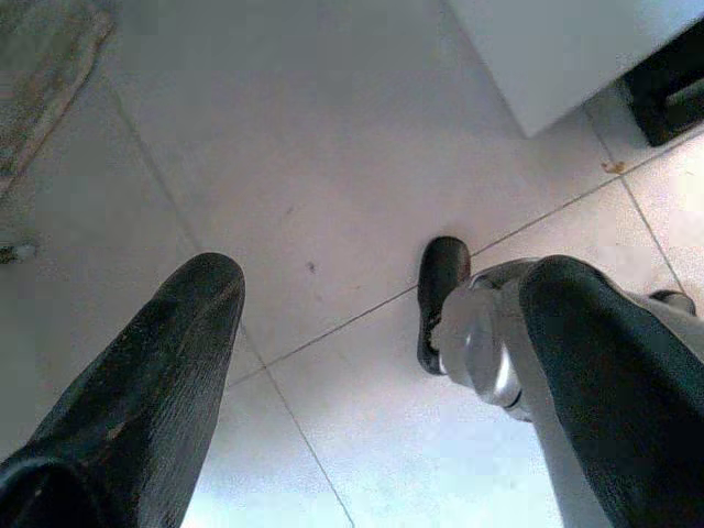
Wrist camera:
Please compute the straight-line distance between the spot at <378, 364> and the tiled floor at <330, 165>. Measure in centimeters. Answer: About 28.7cm apart.
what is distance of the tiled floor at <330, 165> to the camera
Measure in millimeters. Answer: That's 622mm.
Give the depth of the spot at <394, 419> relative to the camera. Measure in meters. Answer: Roughly 0.641m from the viewpoint.
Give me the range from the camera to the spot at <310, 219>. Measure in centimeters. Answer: Roughly 63.1cm.
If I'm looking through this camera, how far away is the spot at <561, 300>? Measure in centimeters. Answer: The camera is 8.8cm from the spot at <561, 300>.
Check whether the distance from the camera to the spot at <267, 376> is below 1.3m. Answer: yes
